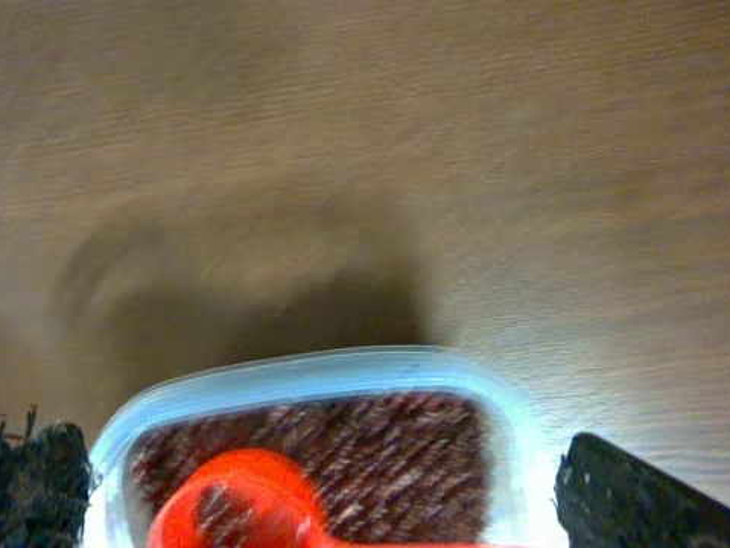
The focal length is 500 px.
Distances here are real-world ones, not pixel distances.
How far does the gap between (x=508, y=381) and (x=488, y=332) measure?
26 mm

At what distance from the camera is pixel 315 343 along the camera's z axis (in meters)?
0.233

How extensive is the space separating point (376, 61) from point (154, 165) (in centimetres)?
11.1

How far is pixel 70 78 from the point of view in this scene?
21.5cm

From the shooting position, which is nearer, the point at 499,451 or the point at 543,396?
the point at 499,451

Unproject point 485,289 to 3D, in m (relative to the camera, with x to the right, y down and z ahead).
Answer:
(0.055, 0.007, 0.233)

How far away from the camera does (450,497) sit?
0.202m

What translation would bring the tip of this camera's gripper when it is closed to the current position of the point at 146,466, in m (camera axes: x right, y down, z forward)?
(-0.072, 0.035, 0.079)

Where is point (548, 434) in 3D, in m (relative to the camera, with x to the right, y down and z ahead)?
(0.087, 0.077, 0.243)

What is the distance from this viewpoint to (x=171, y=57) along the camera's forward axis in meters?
0.215

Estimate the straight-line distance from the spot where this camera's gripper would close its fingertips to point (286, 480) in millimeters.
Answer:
97

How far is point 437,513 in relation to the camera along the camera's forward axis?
0.203m

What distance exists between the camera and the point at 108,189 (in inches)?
8.69

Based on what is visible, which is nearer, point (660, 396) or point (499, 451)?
point (499, 451)

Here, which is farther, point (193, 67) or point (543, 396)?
point (543, 396)

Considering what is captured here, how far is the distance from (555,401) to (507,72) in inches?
6.03

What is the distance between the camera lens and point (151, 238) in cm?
22.4

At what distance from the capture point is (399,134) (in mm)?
223

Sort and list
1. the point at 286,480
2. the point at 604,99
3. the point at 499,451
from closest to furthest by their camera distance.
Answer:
the point at 286,480 < the point at 499,451 < the point at 604,99

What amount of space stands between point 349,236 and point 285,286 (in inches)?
1.49

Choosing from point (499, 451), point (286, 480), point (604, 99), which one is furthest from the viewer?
point (604, 99)

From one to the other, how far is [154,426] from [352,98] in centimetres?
15.7

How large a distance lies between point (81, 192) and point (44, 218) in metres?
0.022

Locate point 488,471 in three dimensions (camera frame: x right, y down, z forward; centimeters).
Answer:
(5.0, 7.9, 20.2)

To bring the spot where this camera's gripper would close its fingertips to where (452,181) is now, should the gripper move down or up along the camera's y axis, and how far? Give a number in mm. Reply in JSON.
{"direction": "up", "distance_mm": 76}

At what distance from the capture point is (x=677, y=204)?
23.2 cm

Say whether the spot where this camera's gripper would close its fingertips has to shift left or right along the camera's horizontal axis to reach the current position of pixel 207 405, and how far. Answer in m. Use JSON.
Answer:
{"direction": "left", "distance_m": 0.046}
